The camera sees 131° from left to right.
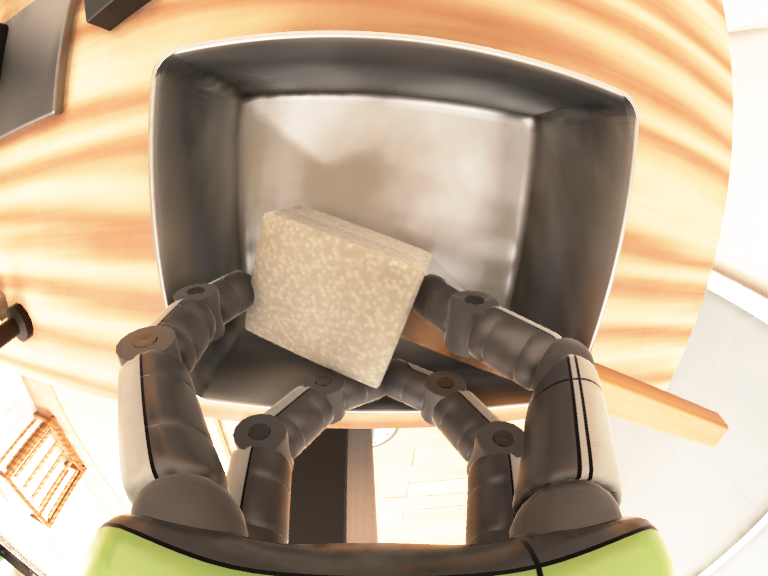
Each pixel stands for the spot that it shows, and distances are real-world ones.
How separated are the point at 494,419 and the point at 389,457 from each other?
145.9cm

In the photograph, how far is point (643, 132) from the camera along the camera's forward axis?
176 millimetres

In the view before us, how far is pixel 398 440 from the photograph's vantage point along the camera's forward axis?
4.380ft

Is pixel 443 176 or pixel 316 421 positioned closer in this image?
pixel 316 421

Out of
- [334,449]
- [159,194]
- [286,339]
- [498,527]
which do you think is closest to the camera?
[498,527]

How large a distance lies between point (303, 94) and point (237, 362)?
0.146 metres

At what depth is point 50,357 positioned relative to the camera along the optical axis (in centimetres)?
21.4

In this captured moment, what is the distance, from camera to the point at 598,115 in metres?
0.114

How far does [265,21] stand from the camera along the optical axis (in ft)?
0.468

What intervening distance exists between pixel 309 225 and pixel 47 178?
25.0cm

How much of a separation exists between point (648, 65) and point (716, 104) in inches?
4.11

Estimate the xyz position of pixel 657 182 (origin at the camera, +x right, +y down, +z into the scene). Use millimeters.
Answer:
(212, -82, 190)

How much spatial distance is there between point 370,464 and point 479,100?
82.6 centimetres

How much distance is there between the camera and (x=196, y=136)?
0.117m

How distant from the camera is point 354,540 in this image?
561mm

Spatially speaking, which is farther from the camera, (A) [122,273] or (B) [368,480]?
(B) [368,480]

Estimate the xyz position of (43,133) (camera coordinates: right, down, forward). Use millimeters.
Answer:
(-265, -120, 143)

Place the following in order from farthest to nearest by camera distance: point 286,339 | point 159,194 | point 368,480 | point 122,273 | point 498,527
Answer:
1. point 368,480
2. point 122,273
3. point 286,339
4. point 159,194
5. point 498,527

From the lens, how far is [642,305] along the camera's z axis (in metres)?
0.230

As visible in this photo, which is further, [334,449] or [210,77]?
[334,449]

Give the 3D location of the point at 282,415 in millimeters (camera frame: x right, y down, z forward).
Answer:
(-33, 42, 101)

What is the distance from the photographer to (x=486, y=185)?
0.609 ft

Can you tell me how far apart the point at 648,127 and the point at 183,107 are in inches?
11.34
